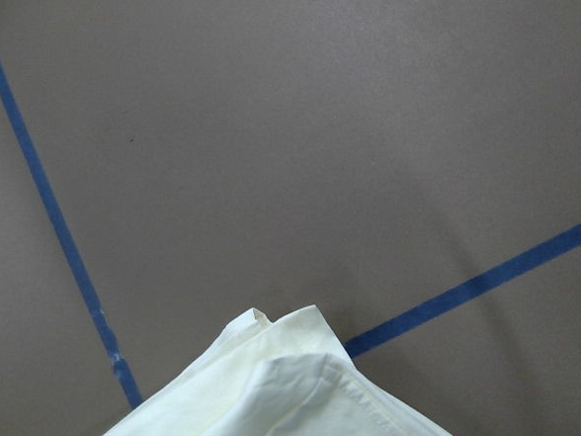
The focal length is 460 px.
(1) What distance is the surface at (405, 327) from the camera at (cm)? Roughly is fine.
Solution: 26 centimetres.
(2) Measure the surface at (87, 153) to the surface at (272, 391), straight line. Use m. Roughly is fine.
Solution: 0.21 metres.
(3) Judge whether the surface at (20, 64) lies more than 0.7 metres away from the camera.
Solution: No.
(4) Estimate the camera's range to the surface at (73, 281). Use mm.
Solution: 309 millimetres.
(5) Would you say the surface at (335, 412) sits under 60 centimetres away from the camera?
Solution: Yes.
